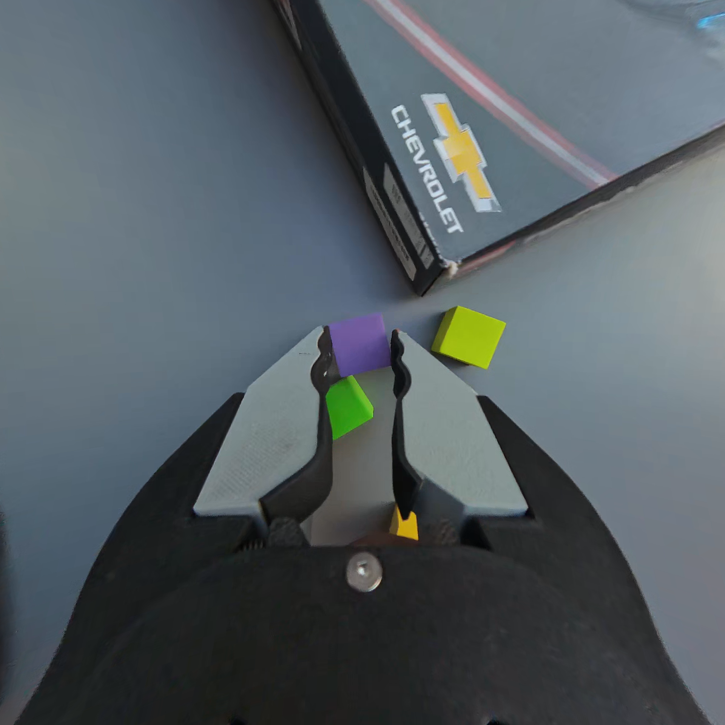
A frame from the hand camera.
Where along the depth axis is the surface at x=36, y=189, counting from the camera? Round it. 18 cm
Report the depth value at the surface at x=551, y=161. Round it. 10 cm
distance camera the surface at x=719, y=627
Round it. 18 cm
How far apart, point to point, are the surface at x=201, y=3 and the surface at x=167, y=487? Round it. 26 cm
